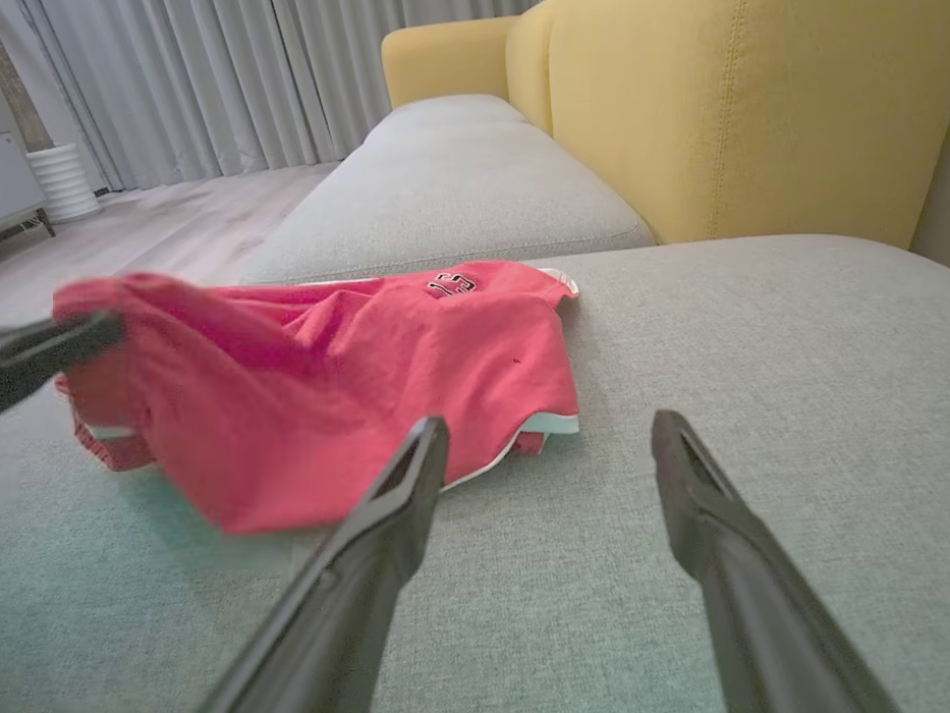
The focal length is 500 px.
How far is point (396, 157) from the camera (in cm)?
103.1
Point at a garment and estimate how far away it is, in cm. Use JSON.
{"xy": [349, 390], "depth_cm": 24.1}
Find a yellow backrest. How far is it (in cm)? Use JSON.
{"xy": [756, 106], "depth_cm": 53.0}
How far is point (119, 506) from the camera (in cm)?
22.7
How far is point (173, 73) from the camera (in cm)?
295.4
